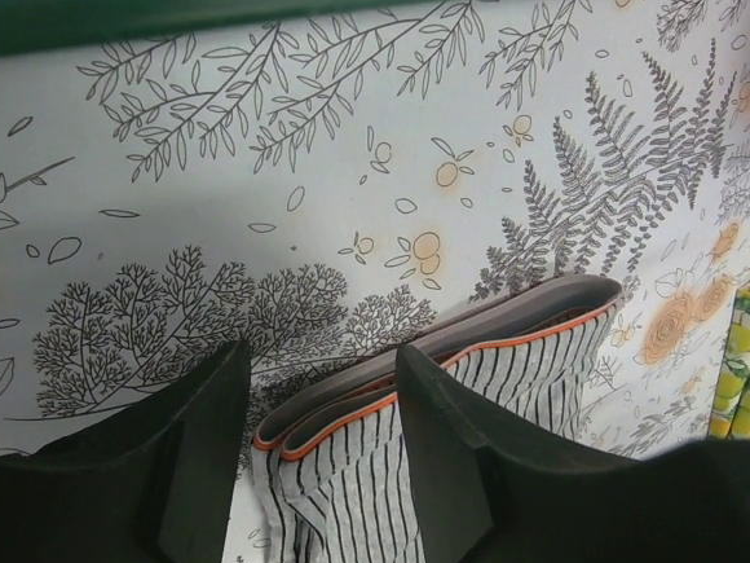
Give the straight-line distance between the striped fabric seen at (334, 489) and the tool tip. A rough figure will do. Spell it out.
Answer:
Six centimetres
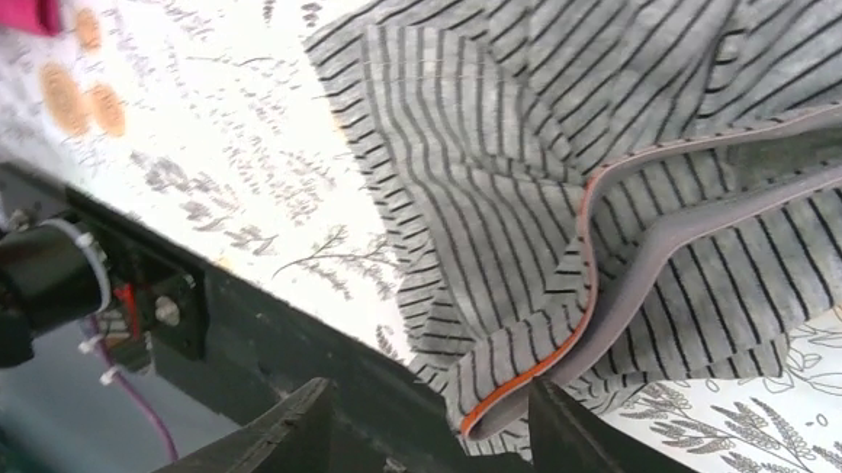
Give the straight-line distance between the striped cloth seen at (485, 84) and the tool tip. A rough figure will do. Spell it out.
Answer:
Nine centimetres
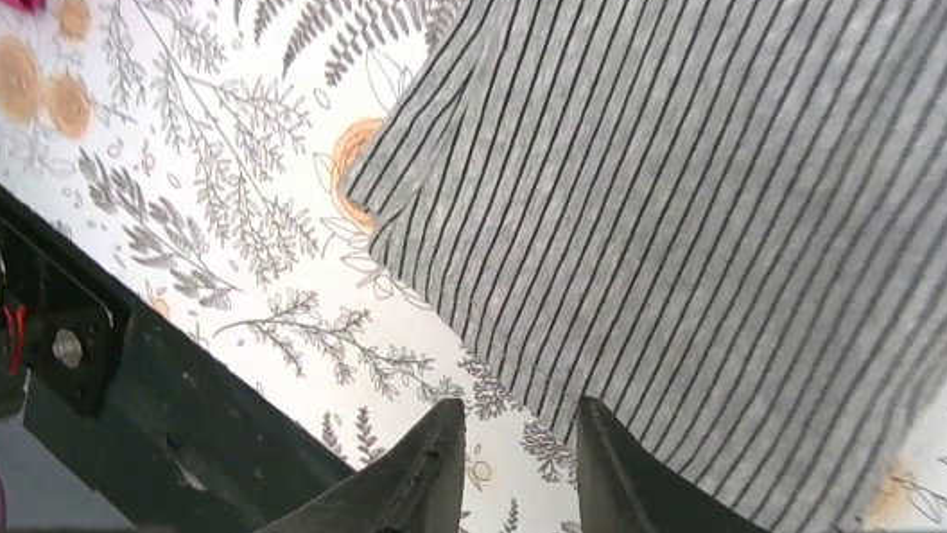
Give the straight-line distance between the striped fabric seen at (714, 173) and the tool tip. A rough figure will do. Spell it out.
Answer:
Ten centimetres
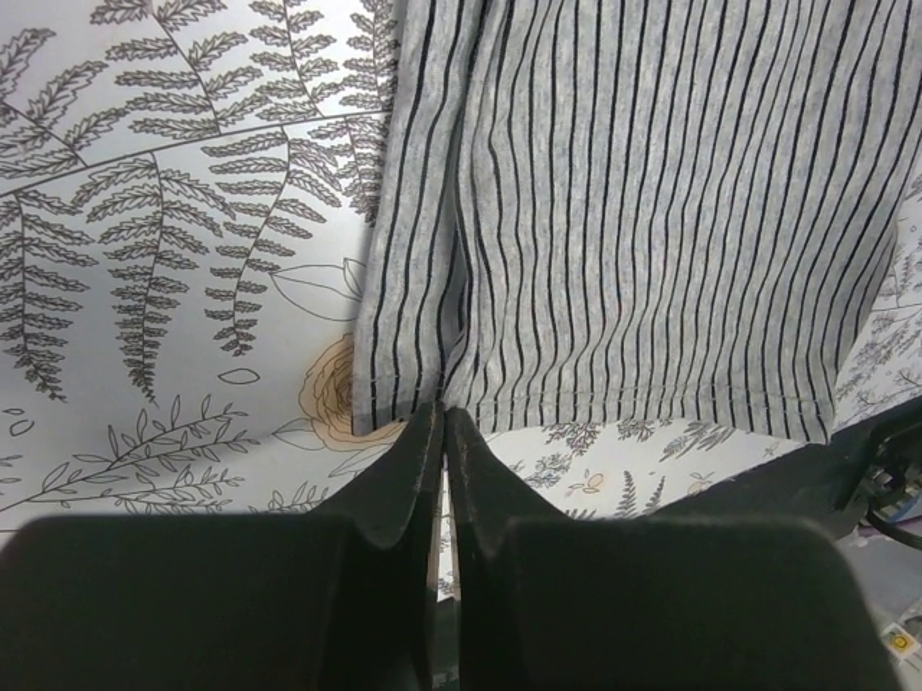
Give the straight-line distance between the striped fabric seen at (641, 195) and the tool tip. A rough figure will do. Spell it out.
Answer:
Eight centimetres
